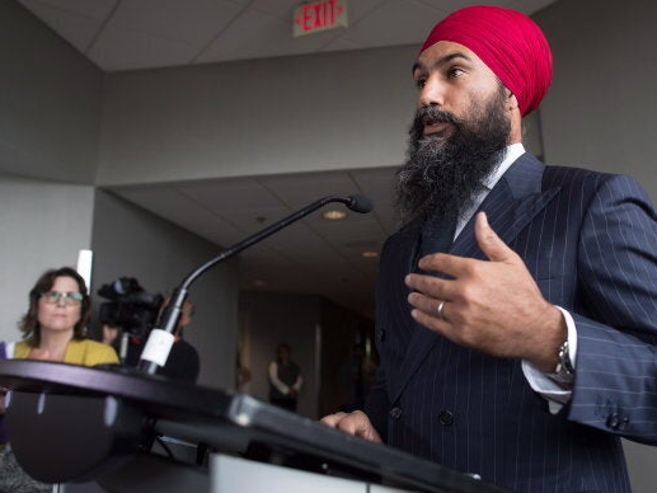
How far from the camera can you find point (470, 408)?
80 cm

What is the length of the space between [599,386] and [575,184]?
355 mm

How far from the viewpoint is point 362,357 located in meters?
10.9

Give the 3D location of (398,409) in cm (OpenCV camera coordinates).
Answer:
(10, 23, 90)

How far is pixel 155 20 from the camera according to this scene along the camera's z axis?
12.7 ft

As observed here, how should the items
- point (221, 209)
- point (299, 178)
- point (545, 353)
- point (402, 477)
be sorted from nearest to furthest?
point (402, 477)
point (545, 353)
point (299, 178)
point (221, 209)

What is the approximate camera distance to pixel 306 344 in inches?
422

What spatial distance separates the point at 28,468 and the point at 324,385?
35.6 ft

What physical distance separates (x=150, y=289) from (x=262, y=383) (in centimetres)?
531

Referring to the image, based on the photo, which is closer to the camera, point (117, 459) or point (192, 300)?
point (117, 459)

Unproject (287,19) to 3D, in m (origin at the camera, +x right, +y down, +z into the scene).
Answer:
(-0.24, -1.37, 3.82)

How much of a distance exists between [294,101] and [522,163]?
3.53 m

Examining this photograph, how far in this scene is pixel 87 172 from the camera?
4.59 metres

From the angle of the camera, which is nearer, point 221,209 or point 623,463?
point 623,463

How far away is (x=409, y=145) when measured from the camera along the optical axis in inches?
50.0

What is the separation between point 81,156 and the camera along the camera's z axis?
4544mm

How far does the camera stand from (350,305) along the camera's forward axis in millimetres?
11952

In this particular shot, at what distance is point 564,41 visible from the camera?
12.0ft

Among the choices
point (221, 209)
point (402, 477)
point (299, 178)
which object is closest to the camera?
point (402, 477)

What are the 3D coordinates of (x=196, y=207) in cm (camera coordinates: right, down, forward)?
(-110, -32, 528)

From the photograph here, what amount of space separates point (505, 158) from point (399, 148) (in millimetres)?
3075

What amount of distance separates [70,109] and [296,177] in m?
1.62

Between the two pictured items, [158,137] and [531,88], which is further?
[158,137]
